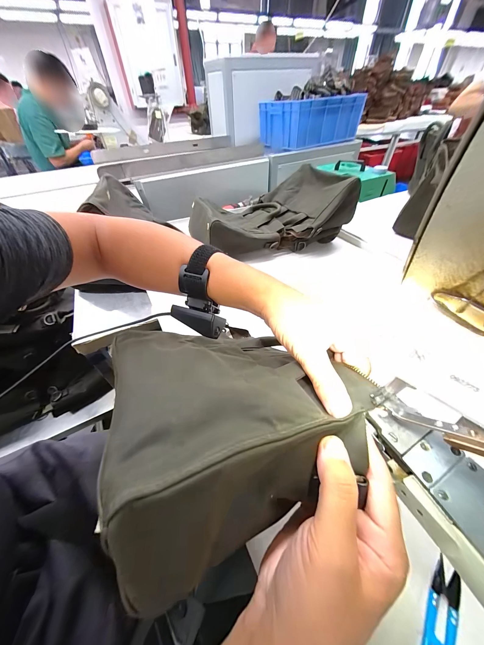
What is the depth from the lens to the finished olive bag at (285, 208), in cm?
63.8
